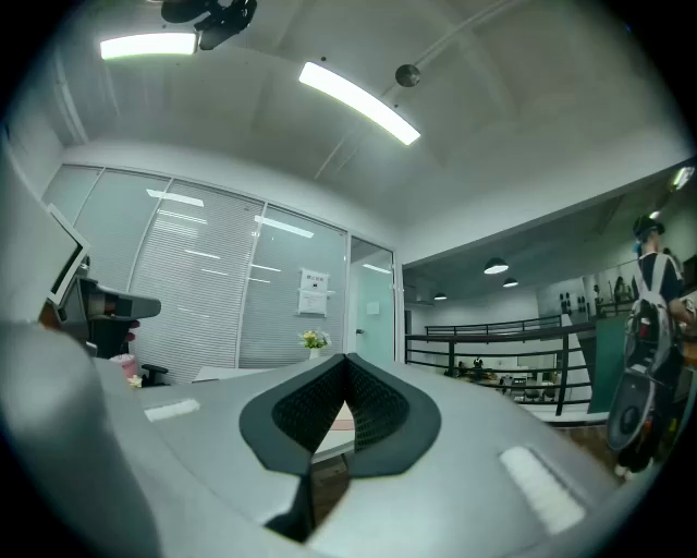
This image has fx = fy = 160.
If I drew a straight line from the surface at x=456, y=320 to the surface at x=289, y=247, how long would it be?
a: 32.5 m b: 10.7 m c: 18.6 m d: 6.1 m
d: 6.1 m

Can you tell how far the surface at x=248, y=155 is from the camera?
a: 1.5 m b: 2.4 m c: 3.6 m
a: 1.5 m

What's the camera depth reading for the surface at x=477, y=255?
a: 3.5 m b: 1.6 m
a: 3.5 m

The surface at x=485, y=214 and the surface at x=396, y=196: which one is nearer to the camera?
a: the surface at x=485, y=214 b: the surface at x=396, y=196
a: the surface at x=485, y=214

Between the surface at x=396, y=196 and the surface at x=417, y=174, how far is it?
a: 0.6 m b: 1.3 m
a: 0.6 m

